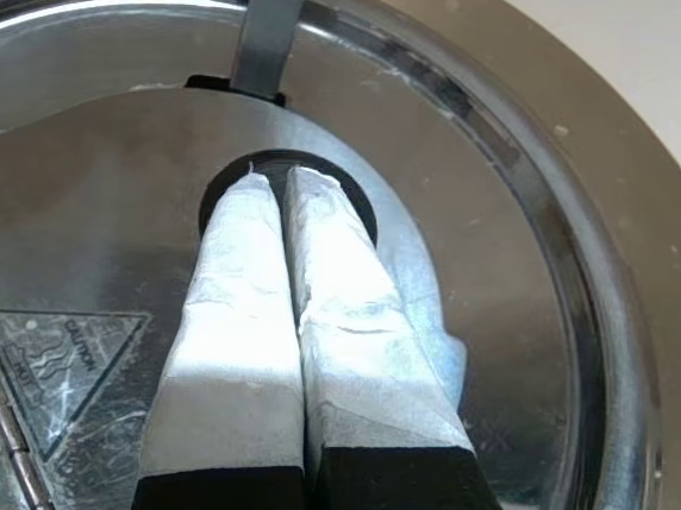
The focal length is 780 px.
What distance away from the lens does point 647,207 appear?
233mm

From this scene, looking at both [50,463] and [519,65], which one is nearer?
[50,463]

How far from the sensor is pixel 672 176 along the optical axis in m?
0.241

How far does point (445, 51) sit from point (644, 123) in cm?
6.3

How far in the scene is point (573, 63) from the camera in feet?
0.842

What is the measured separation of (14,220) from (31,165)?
1.8 cm

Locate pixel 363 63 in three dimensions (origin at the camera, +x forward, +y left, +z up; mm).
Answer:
(244, -6, 60)

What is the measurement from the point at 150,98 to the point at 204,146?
0.023 meters

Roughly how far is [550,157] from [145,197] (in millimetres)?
116

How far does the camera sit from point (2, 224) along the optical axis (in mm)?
188

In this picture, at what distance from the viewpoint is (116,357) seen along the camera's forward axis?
178 millimetres

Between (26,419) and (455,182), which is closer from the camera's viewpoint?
(26,419)

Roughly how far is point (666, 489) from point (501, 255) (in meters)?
0.068

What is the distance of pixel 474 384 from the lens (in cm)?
19.9

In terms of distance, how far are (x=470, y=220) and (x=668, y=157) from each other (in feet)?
0.216

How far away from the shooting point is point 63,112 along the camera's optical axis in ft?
0.687

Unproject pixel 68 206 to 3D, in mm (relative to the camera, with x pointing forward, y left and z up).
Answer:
(194, 71, 13)

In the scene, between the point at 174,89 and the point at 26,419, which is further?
the point at 174,89

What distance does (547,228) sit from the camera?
225 mm

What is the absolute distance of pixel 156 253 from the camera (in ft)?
0.633

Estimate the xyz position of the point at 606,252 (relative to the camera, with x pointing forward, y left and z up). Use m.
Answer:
(0.222, -0.070, 0.001)
